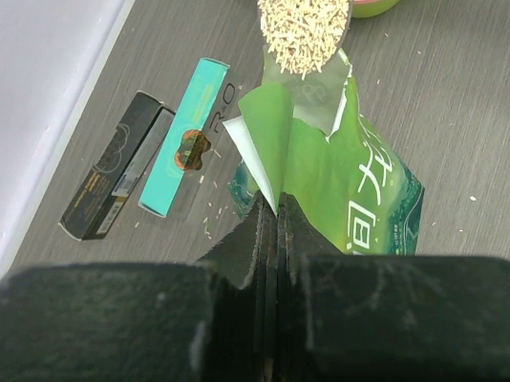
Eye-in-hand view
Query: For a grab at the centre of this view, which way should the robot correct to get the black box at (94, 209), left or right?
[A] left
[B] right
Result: [A] left
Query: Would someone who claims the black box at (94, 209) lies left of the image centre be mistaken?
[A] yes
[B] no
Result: [B] no
